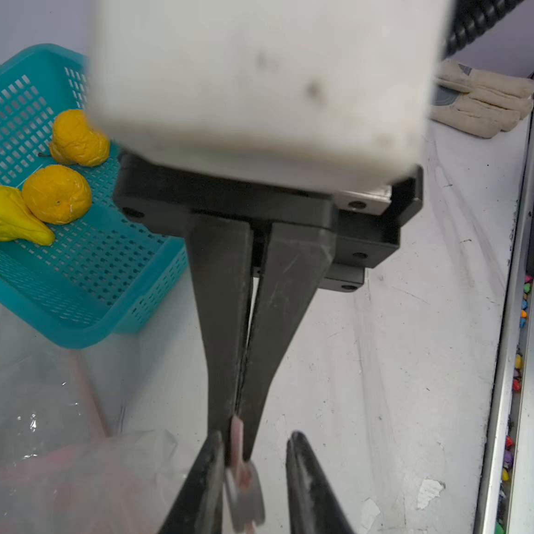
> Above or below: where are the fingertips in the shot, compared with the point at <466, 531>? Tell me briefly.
In the shot, the fingertips are above the point at <466, 531>.
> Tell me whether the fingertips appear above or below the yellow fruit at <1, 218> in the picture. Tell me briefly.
In the picture, the fingertips are below the yellow fruit at <1, 218>.
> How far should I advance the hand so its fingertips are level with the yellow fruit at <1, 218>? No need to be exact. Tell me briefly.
About 282 millimeters.
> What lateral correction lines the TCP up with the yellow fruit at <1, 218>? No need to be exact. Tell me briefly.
That's 298 millimeters to the left.
